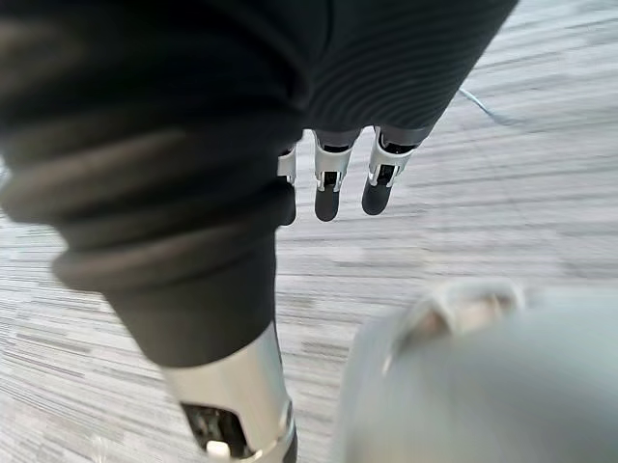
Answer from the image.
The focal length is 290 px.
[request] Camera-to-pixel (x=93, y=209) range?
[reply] 4.5 cm.
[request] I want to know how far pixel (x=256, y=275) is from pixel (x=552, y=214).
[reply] 60.7 cm.
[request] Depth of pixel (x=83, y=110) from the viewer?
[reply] 3.9 cm.
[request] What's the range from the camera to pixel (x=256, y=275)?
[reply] 6.3 cm.
